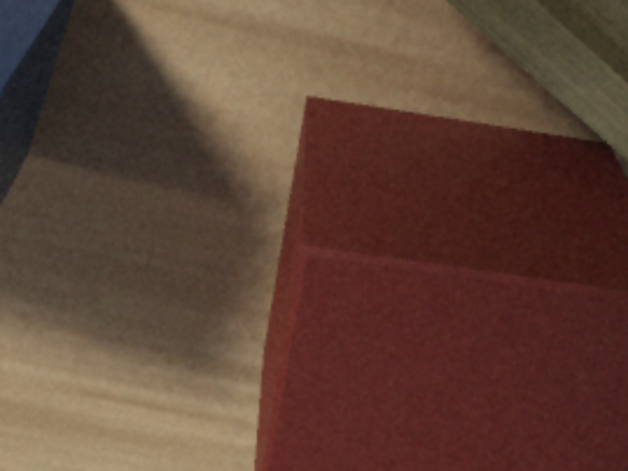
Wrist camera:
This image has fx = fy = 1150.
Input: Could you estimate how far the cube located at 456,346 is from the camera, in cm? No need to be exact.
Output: 15 centimetres
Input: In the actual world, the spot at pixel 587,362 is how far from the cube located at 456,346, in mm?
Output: 18 millimetres
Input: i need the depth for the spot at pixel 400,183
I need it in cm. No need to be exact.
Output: 16 centimetres
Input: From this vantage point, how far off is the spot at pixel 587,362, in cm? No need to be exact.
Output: 15 centimetres
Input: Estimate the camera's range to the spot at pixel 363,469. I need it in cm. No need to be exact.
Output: 16 centimetres
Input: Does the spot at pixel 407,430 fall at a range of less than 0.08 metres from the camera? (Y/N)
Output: N
